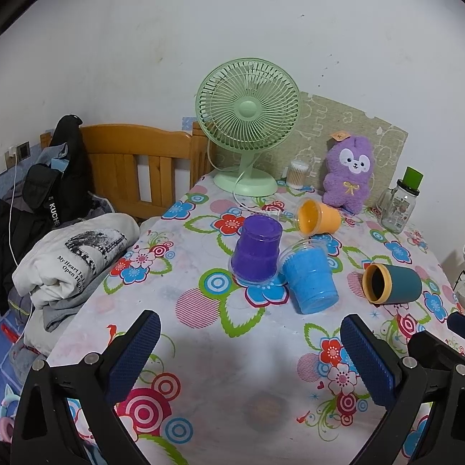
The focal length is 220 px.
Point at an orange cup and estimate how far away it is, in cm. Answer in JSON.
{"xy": [318, 216], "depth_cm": 39.6}
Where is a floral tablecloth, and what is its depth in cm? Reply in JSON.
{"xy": [233, 376], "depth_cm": 20.6}
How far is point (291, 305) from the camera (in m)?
0.293
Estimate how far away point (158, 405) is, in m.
0.163
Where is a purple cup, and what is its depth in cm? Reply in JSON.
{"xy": [257, 250], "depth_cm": 28.3}
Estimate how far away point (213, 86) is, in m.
0.350
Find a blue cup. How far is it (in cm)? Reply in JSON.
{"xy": [309, 277], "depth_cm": 26.8}
